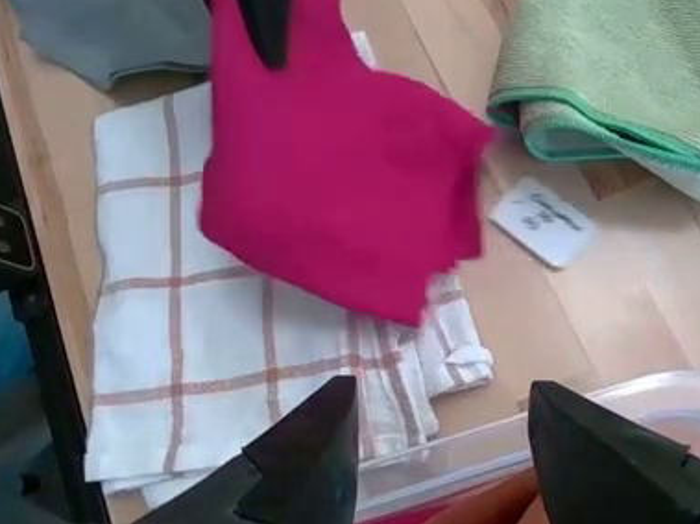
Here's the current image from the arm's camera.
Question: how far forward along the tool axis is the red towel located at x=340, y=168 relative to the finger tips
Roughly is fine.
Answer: About 20 cm along the axis.

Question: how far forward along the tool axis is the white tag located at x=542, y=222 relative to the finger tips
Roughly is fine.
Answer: About 23 cm along the axis.

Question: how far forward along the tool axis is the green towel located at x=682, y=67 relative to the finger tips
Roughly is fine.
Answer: About 22 cm along the axis.

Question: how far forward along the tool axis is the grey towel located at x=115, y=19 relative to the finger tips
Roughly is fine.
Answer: About 33 cm along the axis.

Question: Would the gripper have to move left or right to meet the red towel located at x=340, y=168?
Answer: Easy: left.

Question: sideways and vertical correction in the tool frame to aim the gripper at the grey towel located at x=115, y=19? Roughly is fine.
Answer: You'd move 19 cm left and 9 cm up.

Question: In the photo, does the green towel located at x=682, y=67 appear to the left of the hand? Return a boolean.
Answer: False

